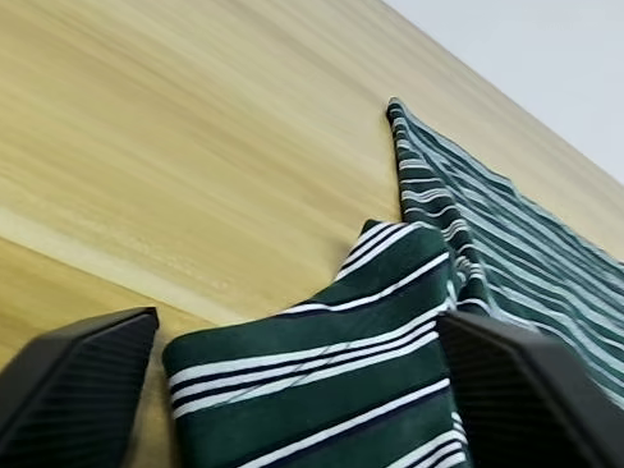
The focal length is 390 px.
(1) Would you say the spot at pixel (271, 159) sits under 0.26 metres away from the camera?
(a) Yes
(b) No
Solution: a
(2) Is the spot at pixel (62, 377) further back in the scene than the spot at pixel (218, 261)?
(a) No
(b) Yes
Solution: a
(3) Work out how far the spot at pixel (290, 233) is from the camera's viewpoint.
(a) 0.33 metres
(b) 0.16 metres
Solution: b
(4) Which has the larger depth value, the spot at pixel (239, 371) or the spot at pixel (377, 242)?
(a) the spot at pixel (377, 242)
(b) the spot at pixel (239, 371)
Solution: a
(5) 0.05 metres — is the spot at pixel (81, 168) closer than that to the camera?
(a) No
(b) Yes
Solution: a
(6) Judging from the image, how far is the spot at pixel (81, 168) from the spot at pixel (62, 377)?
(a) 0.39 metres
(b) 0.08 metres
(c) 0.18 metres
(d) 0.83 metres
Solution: b
